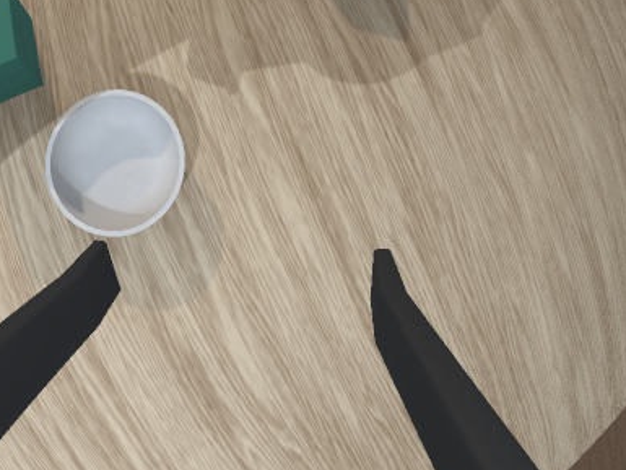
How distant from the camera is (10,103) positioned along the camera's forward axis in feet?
0.674

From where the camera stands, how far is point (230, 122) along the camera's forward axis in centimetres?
24.6

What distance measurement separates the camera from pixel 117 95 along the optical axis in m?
0.208

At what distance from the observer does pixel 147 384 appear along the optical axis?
0.777 ft

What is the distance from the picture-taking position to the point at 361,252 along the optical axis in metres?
0.272

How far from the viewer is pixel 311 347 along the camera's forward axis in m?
0.265

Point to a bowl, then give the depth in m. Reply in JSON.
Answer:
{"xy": [114, 163], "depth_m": 0.224}

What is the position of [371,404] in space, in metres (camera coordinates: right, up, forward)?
(0.039, -0.118, 0.279)

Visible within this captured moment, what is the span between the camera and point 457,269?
294 millimetres

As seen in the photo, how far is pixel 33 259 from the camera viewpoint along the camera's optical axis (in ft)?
0.706

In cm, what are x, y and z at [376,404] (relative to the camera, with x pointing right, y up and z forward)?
(4.2, -11.9, 28.0)
